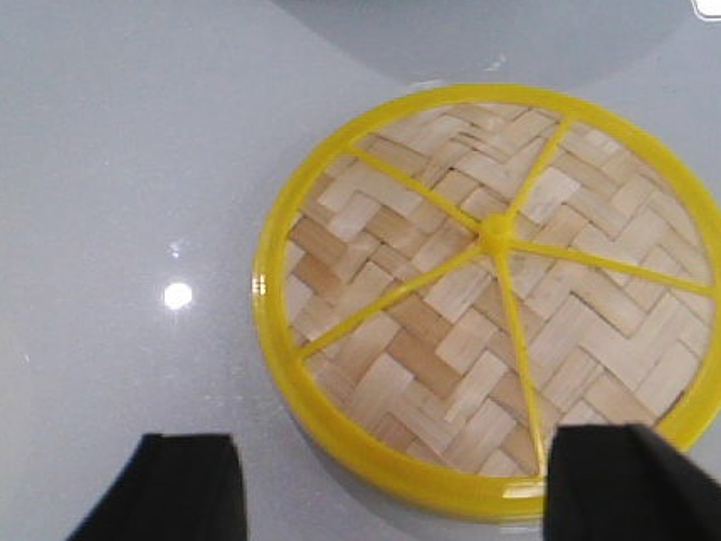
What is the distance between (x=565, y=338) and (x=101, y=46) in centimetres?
32.1

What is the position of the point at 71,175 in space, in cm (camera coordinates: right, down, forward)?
(-15.3, -5.0, 44.4)

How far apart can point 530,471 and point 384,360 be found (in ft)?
0.242

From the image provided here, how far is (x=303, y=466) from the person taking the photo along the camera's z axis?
0.357m

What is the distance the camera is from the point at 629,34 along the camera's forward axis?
0.471 m

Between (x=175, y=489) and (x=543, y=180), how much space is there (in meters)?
0.311

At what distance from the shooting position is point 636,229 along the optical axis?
0.371 metres

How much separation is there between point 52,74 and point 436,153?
9.28 inches

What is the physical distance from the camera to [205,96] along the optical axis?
1.530 ft

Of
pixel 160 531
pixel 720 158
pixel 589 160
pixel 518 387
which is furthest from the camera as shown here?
pixel 720 158

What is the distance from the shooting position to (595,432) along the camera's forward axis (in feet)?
0.353

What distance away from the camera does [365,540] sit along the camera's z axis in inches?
13.41

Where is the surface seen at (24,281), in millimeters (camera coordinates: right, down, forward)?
(-165, 5, 413)

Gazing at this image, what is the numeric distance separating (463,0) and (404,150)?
0.461 feet

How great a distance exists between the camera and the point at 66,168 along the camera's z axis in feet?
1.463

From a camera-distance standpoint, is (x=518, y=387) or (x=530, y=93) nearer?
(x=518, y=387)

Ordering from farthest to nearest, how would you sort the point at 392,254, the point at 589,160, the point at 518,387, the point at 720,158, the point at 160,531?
the point at 720,158
the point at 589,160
the point at 392,254
the point at 518,387
the point at 160,531

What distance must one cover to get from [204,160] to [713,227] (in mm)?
257

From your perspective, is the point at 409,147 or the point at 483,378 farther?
the point at 409,147

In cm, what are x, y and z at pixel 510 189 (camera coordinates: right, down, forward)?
(6.9, -3.7, 37.8)

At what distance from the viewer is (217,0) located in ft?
1.651

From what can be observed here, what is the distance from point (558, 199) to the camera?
37.5 cm

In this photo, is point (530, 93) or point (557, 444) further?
point (530, 93)
